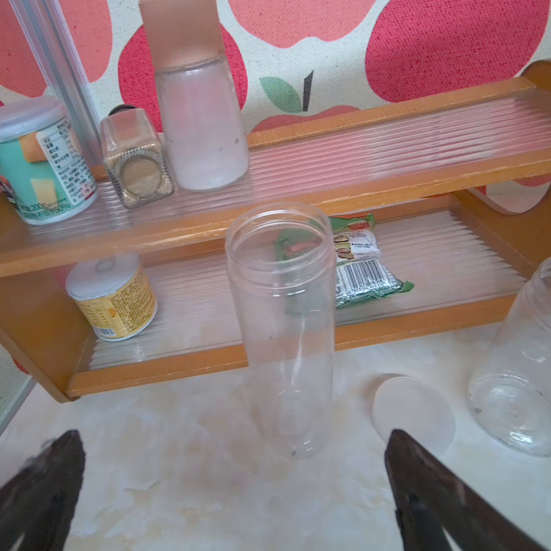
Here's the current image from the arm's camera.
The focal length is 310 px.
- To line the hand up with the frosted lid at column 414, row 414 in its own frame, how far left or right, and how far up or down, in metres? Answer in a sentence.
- To center the frosted lid at column 414, row 414 on the tool axis, the gripper moves 0.141 m right and 0.117 m down.
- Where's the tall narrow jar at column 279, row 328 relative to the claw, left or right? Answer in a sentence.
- With respect to the fingers, the tall narrow jar at column 279, row 328 is located on the right.
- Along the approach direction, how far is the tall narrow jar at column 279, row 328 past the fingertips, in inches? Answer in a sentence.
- Counting only the direction the gripper points, the tall narrow jar at column 279, row 328 is ahead of the jaw tips by 2.4 in.
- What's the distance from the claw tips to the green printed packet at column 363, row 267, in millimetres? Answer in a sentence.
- Distance from the claw tips to the green printed packet at column 363, row 267 is estimated at 250 mm.
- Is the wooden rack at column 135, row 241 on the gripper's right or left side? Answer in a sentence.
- With respect to the fingers, the wooden rack at column 135, row 241 is located on the left.
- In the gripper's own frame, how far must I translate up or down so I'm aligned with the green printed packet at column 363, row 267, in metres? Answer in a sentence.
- For the arm to point straight at the green printed packet at column 363, row 267, its up/down shift in the end effector's frame is 0.047 m down.
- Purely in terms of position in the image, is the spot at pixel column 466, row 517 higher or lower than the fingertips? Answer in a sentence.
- In the image, the spot at pixel column 466, row 517 appears lower than the fingertips.
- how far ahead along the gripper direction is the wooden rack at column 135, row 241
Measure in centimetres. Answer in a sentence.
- The forward distance from the fingertips along the gripper's pointing direction to the wooden rack at column 135, row 241 is 12.1 cm.
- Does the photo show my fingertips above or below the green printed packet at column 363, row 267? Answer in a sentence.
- In the photo, the fingertips are below the green printed packet at column 363, row 267.
